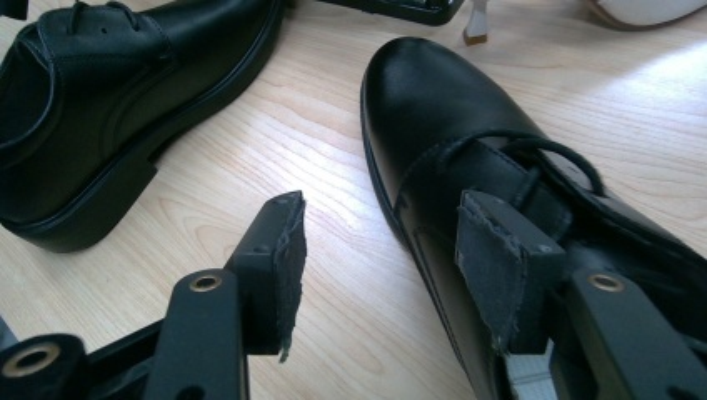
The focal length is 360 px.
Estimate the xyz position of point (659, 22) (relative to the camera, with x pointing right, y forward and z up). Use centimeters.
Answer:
(20.3, 23.9, 11.7)

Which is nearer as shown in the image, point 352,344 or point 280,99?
point 352,344

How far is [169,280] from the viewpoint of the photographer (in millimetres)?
238

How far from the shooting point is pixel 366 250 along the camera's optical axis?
0.217 meters

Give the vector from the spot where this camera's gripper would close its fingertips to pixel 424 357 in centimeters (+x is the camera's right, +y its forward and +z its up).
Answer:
(2.8, 7.2, -7.4)

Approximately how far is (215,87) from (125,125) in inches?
2.87

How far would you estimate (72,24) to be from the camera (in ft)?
0.703

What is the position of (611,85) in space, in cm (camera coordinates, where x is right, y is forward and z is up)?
(16.6, 23.1, 7.3)

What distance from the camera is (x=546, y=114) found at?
23.2cm

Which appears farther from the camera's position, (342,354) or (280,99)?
(280,99)

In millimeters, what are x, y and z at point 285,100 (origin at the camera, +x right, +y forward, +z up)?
(-53, 289, 79)

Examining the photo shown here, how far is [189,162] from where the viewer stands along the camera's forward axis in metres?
0.283

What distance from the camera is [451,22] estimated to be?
28.9 centimetres

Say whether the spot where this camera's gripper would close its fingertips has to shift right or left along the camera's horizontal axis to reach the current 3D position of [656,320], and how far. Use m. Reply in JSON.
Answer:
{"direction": "right", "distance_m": 0.040}

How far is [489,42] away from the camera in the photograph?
10.62 inches

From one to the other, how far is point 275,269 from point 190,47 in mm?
246

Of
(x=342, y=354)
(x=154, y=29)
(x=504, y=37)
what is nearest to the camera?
(x=342, y=354)

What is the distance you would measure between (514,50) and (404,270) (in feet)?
0.594

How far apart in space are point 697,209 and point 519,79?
12.5 centimetres

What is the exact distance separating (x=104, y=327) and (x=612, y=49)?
0.385 metres

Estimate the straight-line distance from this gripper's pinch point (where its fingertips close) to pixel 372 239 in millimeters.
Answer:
108

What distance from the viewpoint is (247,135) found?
28.1 centimetres

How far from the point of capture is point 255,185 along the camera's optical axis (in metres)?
0.257

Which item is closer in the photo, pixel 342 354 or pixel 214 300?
pixel 214 300

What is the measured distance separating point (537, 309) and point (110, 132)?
267mm

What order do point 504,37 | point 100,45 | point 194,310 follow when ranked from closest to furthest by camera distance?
point 194,310, point 100,45, point 504,37

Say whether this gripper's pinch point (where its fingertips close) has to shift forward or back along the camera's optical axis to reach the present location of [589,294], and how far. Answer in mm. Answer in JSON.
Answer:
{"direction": "back", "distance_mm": 50}
